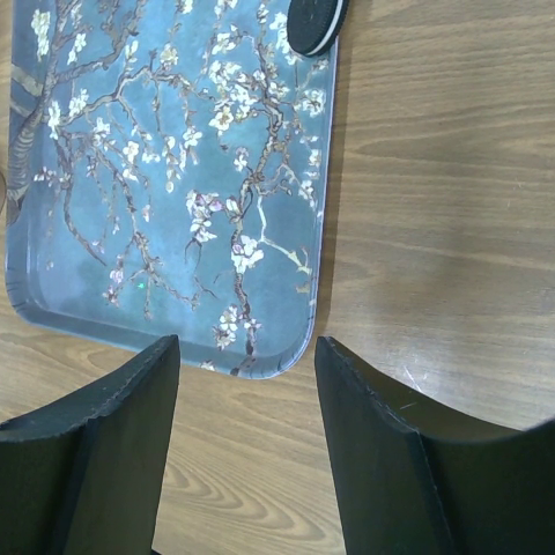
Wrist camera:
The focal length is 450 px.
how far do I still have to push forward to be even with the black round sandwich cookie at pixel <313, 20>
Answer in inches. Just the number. 7.4
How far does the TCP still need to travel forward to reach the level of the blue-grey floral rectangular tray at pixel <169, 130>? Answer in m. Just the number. 0.211
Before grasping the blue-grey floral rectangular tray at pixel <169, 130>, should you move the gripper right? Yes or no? No.
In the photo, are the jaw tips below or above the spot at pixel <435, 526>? Above.
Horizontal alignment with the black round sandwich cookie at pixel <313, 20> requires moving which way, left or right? right
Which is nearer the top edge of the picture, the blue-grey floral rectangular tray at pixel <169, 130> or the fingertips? The blue-grey floral rectangular tray at pixel <169, 130>.
